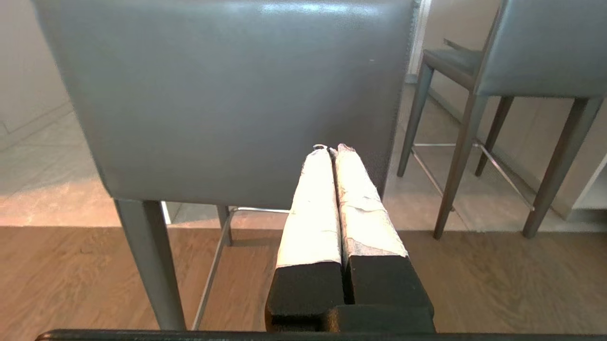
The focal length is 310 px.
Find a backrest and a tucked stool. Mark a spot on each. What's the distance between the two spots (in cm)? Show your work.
Backrest: at (216, 83), depth: about 31.7 cm
Tucked stool: at (540, 59), depth: about 79.9 cm
Gap across the image: about 73.6 cm
Depth gap = 79.9 - 31.7 = 48.2 cm
Distance = sqrt(gap across the image^2 + depth gap^2) = sqrt(73.6^2 + 48.2^2) = 88.0 cm
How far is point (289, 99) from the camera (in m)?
0.320
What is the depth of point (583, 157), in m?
1.089
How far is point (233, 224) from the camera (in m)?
1.158
